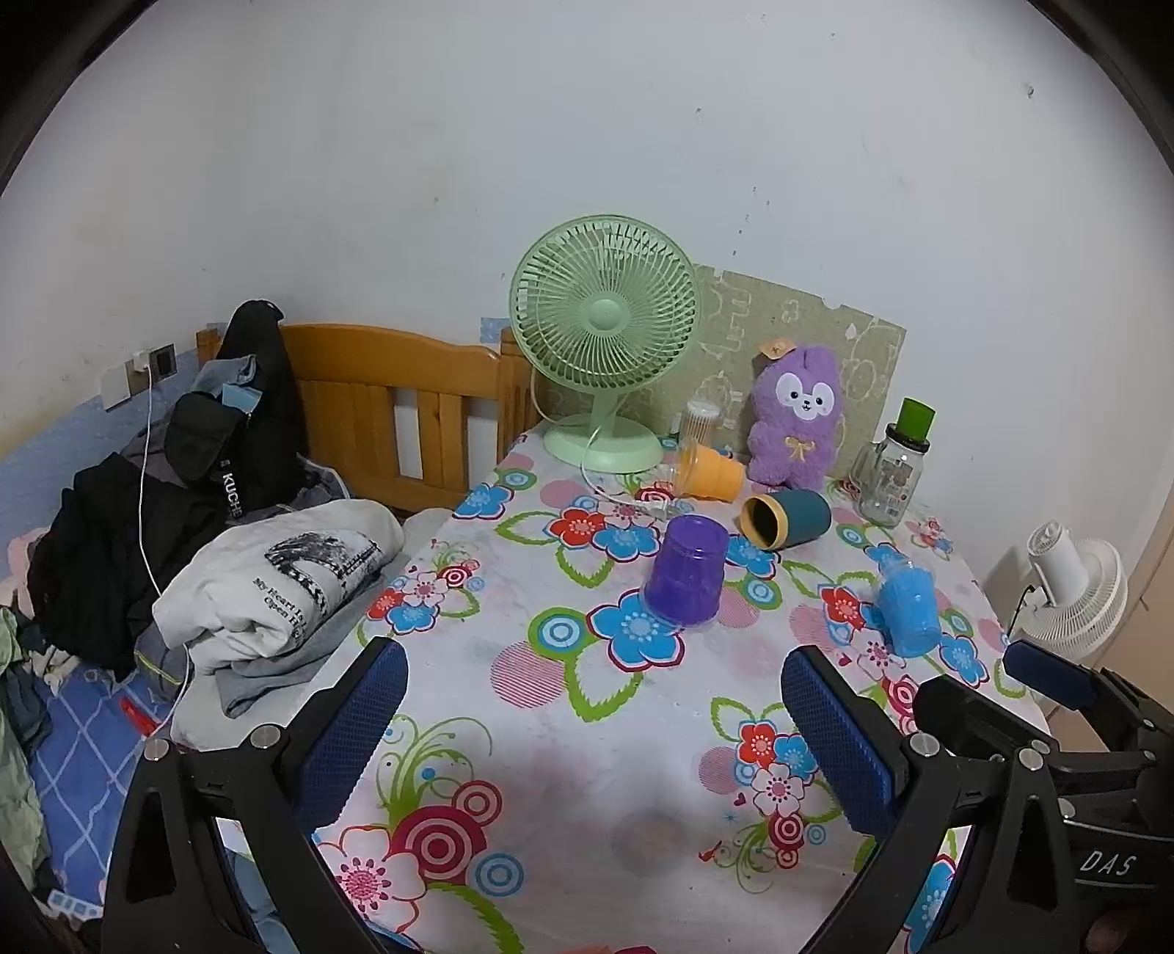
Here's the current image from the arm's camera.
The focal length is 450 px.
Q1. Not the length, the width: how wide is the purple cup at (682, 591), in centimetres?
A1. 5.9 cm

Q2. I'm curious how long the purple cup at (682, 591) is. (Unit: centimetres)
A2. 9.1 cm

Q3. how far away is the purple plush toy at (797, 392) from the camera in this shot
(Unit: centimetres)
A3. 57.4 cm

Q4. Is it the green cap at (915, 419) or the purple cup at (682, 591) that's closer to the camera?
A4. the purple cup

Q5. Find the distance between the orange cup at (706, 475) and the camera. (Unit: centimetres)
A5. 52.8 cm

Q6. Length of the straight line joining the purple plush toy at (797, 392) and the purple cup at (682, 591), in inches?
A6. 15.2 in

